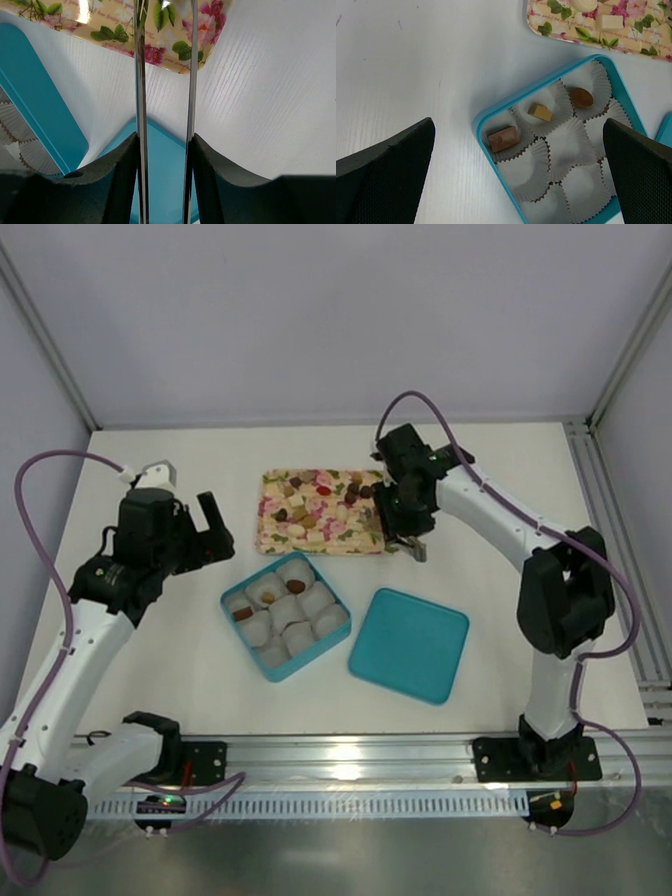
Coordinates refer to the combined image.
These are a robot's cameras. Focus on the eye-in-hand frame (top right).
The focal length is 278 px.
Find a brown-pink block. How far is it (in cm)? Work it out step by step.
Location: (504, 137)
Edges: (490, 145), (519, 132)
Apparent size = √((519 - 490)² + (145 - 132)²) = 32 px
Physical size ≈ 3.8 cm
Depth = focal length × physical size / apparent size = 278 × 3.8 / 32 = 33.0 cm
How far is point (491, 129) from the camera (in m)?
0.339
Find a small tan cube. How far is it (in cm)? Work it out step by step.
Location: (542, 111)
Edges: (530, 107), (551, 116)
Apparent size = √((551 - 530)² + (116 - 107)²) = 23 px
Physical size ≈ 2.9 cm
Depth = focal length × physical size / apparent size = 278 × 2.9 / 23 = 35.1 cm
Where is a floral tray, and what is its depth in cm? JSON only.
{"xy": [624, 7], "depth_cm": 39.2}
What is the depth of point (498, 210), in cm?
34.8
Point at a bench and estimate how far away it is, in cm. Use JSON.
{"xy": [404, 28], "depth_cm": 31.7}
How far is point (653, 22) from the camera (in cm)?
40.6
